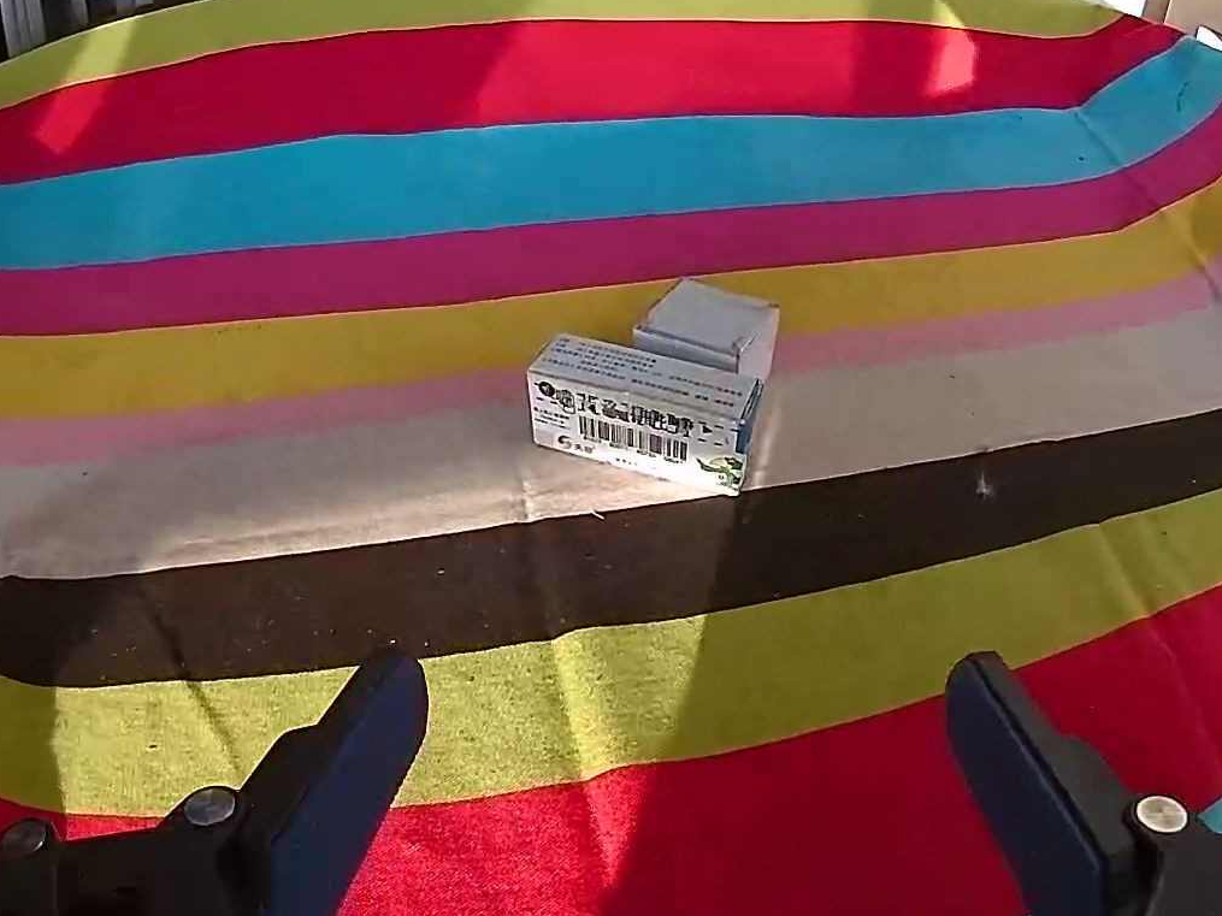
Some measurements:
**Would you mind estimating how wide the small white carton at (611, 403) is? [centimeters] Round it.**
approx. 4 centimeters

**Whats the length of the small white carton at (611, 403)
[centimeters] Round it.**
approx. 7 centimeters

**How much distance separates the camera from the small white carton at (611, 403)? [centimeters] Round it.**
approx. 23 centimeters

